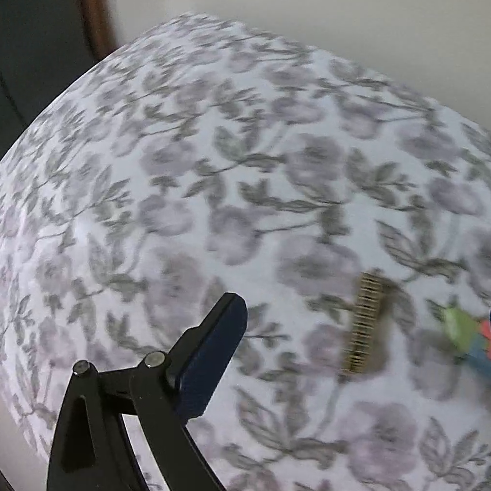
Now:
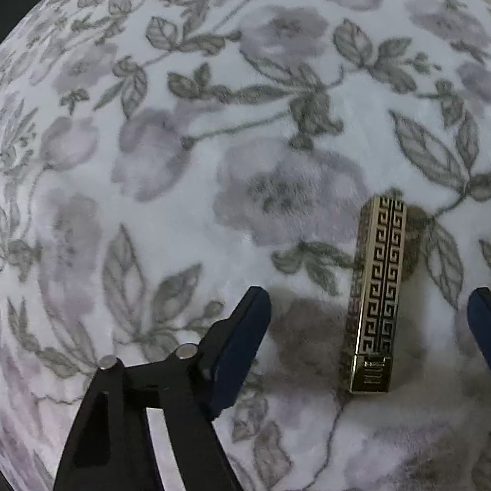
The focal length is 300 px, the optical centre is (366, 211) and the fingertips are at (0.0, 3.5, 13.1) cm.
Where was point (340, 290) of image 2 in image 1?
[343, 321]
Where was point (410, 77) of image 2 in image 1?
[393, 195]
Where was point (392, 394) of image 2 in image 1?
[368, 382]
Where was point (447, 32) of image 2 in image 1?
[425, 152]
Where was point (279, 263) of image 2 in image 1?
[311, 305]
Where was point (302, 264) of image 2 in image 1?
[323, 306]
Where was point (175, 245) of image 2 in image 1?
[252, 292]
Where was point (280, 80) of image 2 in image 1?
[311, 197]
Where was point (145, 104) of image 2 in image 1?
[225, 202]
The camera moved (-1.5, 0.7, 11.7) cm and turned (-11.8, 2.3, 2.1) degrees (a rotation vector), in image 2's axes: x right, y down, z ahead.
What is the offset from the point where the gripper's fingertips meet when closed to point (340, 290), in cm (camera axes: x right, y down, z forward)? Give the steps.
Same point in image 1: (343, 321)
Lens distortion: too large to triangulate
Depth ~ 12.8 cm
Right of the camera = (x - centre x) * depth / focal length = (340 - 366) * 12.8 / 300 = -1.1 cm
Down from the camera = (y - centre y) * depth / focal length = (290 - 211) * 12.8 / 300 = 3.4 cm
Offset = (right, down, depth) - fingertips = (-1.1, 3.4, 12.8) - (0.0, 3.5, 13.1) = (-1.1, -0.1, -0.3) cm
If I closed now, would that point be between the fingertips? yes
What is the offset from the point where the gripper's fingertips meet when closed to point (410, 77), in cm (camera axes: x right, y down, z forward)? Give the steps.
Same point in image 1: (393, 195)
Lens distortion: too large to triangulate
Depth ~ 17.7 cm
Right of the camera ~ 2.8 cm
Down from the camera ~ -8.6 cm
Offset = (right, down, depth) - fingertips = (2.8, -8.6, 17.7) - (0.0, 3.5, 13.1) = (2.8, -12.1, 4.6) cm
If I closed now, would that point be between the fingertips? no
